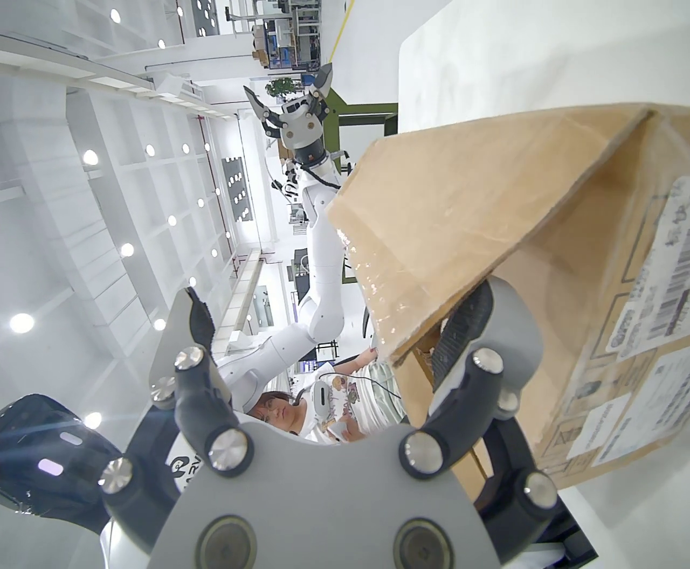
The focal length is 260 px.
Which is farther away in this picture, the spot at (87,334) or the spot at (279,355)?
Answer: The spot at (87,334)
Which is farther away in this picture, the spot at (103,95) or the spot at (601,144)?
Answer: The spot at (103,95)
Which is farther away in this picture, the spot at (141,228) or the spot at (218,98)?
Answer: The spot at (218,98)
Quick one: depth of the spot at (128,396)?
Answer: ~4.33m
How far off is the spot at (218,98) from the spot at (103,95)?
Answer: ~2.49m
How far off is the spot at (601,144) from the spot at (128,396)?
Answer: ~6.01m
